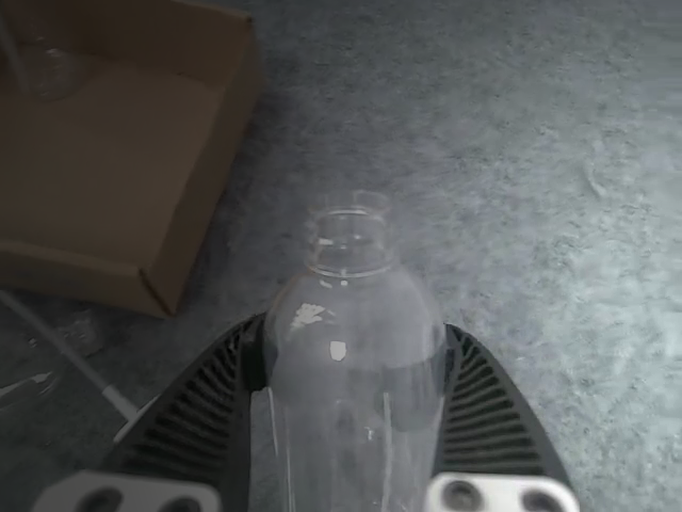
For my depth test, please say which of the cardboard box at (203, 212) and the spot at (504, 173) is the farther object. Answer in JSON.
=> {"answer": "spot at (504, 173)"}
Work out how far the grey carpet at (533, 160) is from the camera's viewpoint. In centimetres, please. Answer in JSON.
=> {"answer_cm": 30.0}
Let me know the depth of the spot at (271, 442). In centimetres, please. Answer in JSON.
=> {"answer_cm": 20.7}
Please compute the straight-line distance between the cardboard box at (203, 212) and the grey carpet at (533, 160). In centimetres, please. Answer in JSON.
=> {"answer_cm": 20.1}
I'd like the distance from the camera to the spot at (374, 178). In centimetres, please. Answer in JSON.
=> {"answer_cm": 28.3}
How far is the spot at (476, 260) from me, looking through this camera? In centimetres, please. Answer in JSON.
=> {"answer_cm": 26.3}
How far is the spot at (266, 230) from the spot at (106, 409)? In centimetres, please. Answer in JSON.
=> {"answer_cm": 11.3}
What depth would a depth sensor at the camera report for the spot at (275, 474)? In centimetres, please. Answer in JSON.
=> {"answer_cm": 20.7}
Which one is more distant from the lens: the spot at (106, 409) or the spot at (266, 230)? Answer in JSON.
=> {"answer": "spot at (266, 230)"}
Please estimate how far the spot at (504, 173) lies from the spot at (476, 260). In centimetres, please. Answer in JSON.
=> {"answer_cm": 6.6}
